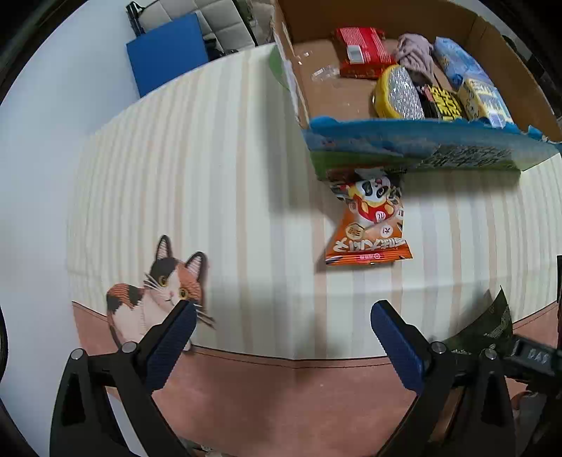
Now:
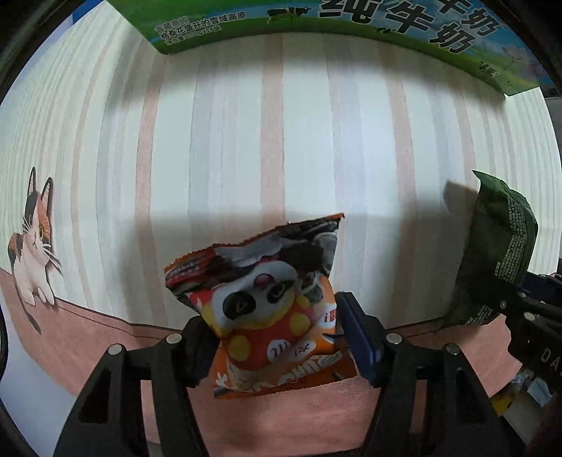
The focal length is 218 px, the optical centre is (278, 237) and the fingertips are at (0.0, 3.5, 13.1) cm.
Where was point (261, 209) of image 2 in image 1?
[391, 290]
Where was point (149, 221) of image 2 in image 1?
[326, 300]
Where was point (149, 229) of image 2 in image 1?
[324, 305]
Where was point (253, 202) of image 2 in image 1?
[387, 288]
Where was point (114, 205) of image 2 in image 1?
[295, 287]
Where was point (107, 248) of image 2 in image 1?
[284, 314]
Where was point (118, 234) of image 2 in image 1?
[296, 306]
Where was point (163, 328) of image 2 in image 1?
[323, 359]
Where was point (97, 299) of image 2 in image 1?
[259, 347]
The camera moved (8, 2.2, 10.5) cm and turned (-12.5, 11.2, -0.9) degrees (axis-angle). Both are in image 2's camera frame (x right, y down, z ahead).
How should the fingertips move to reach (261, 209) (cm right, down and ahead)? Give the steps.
Match in image 1: (391, 290)
Lens distortion: too large to triangulate
Depth by eye: about 11.2 cm
Right of the camera = (x - centre x) * depth / focal length = (261 - 278) * 11.2 / 218 = -0.9 cm
Down from the camera = (y - centre y) * depth / focal length = (209 - 237) * 11.2 / 218 = -1.4 cm
From the fingertips = (right, down, depth) - fingertips = (-0.9, -1.4, 11.2) - (0.0, 3.5, 13.1) = (-0.9, -4.9, -1.9) cm
Would the fingertips close on that exact spot? no
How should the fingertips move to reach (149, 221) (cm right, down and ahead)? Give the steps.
Match in image 1: (326, 300)
Lens distortion: too large to triangulate
Depth by eye: about 11.5 cm
Right of the camera: about -7.8 cm
Down from the camera: about -1.0 cm
From the fingertips = (right, down, depth) - fingertips = (-7.8, -1.0, 11.5) - (0.0, 3.5, 13.1) = (-7.8, -4.5, -1.6) cm
Would the fingertips close on that exact spot? no
